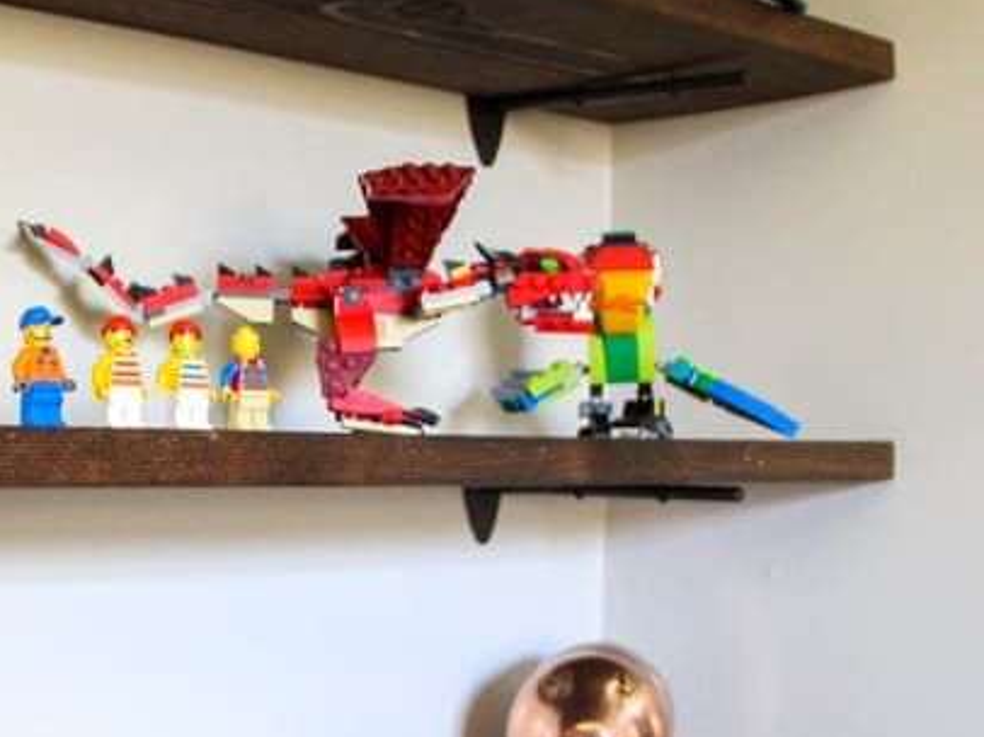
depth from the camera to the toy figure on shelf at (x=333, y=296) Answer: Estimated at 1.33 m.
